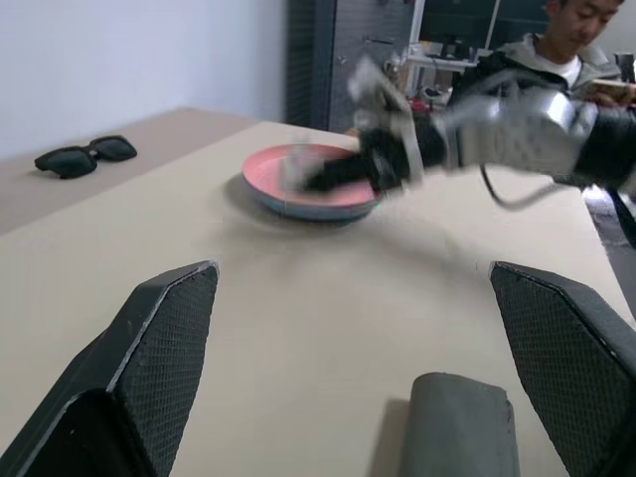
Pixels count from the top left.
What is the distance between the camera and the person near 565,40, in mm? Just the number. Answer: 931
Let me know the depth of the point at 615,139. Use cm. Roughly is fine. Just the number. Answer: 32
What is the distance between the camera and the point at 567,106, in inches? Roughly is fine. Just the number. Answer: 13
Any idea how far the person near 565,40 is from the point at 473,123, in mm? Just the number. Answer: 827
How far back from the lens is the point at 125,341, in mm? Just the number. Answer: 63
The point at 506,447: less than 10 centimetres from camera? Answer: No.
